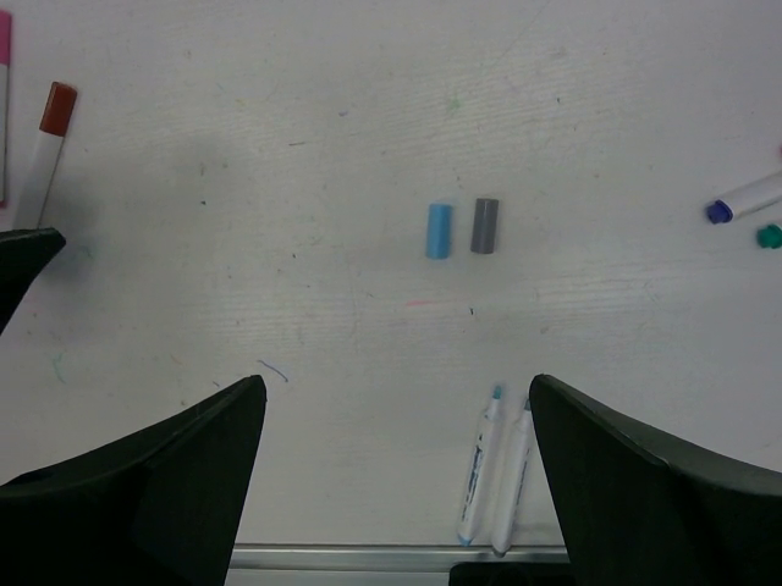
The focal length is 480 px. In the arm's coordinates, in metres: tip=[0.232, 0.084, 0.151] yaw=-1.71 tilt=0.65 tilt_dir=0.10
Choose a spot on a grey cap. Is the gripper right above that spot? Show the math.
Grey cap: at (486, 208)
Where the gripper would land: (441, 274)
Error right in the picture ~ 0.025 m
Error up in the picture ~ 0.039 m
Picture right, in the arm's axes = (cos(yaw), sin(yaw)) = (cos(-1.71), sin(-1.71)) = (-0.139, -0.990)
Picture up, in the arm's axes = (-sin(yaw), cos(yaw)) = (0.990, -0.139)
Move = error right * picture right + error up * picture up = 0.025 * (-0.139, -0.990) + 0.039 * (0.990, -0.139) = (0.035, -0.030) m
New position = tip + move = (0.232, 0.084) + (0.035, -0.030) = (0.267, 0.054) m
Distance to move = sqrt(0.035**2 + (-0.030)**2) = 0.046 m
Lined up (within 0.02 m)? 0.046 >= 0.02, so no
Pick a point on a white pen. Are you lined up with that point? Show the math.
White pen: at (479, 479)
Where the gripper would land: (441, 274)
Error right in the picture ~ 0.028 m
Error up in the picture ~ -0.134 m
Picture right, in the arm's axes = (cos(yaw), sin(yaw)) = (cos(-1.71), sin(-1.71)) = (-0.139, -0.990)
Picture up, in the arm's axes = (-sin(yaw), cos(yaw)) = (0.990, -0.139)
Move = error right * picture right + error up * picture up = 0.028 * (-0.139, -0.990) + (-0.134) * (0.990, -0.139) = (-0.137, -0.009) m
New position = tip + move = (0.232, 0.084) + (-0.137, -0.009) = (0.095, 0.075) m
Distance to move = sqrt((-0.137)**2 + (-0.009)**2) = 0.137 m
Lined up (within 0.02 m)? 0.137 >= 0.02, so no
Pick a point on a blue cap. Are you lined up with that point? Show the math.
Blue cap: at (717, 213)
Where the gripper would land: (441, 274)
Error right in the picture ~ 0.144 m
Error up in the picture ~ 0.038 m
Picture right, in the arm's axes = (cos(yaw), sin(yaw)) = (cos(-1.71), sin(-1.71)) = (-0.139, -0.990)
Picture up, in the arm's axes = (-sin(yaw), cos(yaw)) = (0.990, -0.139)
Move = error right * picture right + error up * picture up = 0.144 * (-0.139, -0.990) + 0.038 * (0.990, -0.139) = (0.018, -0.148) m
New position = tip + move = (0.232, 0.084) + (0.018, -0.148) = (0.250, -0.064) m
Distance to move = sqrt(0.018**2 + (-0.148)**2) = 0.149 m
Lined up (within 0.02 m)? 0.149 >= 0.02, so no
